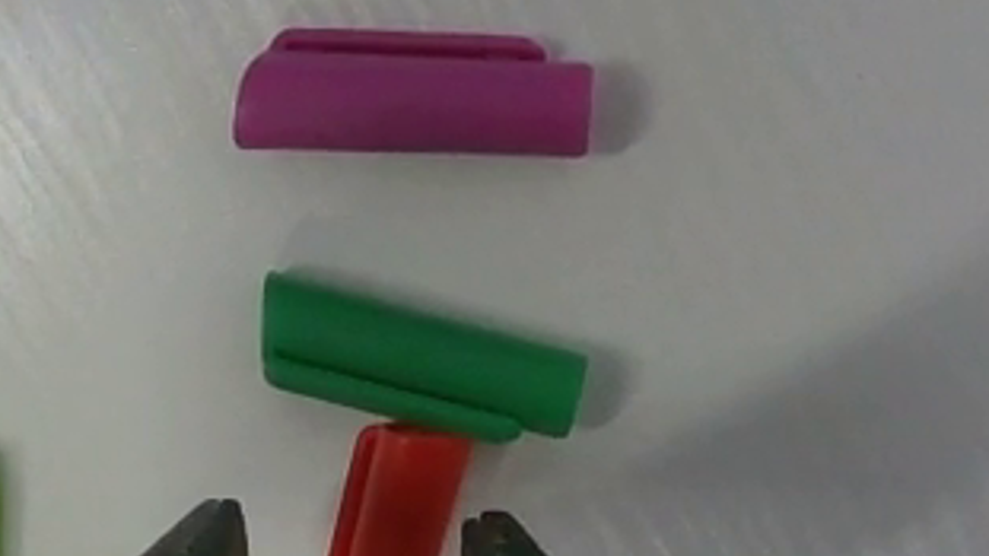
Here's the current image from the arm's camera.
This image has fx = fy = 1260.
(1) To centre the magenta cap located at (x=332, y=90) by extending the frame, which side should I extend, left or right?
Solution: Left.
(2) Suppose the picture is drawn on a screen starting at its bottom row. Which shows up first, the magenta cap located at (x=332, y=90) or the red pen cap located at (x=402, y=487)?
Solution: The red pen cap.
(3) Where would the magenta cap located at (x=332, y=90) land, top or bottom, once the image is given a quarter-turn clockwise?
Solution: Top.
